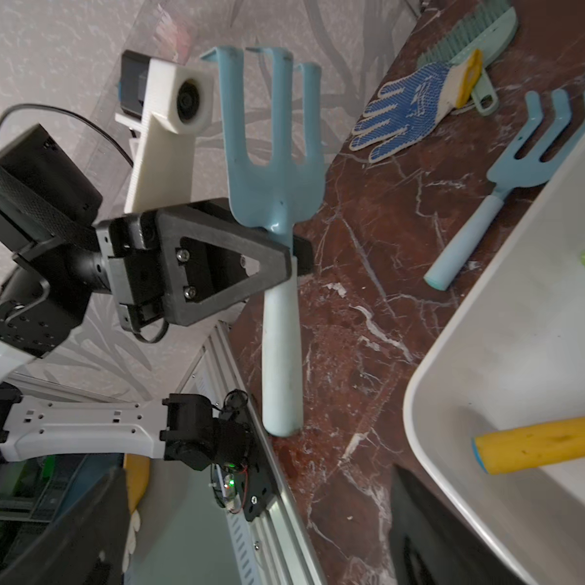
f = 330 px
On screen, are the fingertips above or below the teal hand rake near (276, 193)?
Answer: below
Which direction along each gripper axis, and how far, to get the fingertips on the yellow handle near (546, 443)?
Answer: right: 19.1 cm, down: 9.0 cm, forward: 9.1 cm
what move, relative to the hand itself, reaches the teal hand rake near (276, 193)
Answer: right: 0.9 cm, up: 5.7 cm, forward: 10.4 cm
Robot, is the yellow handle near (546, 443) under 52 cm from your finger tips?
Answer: yes
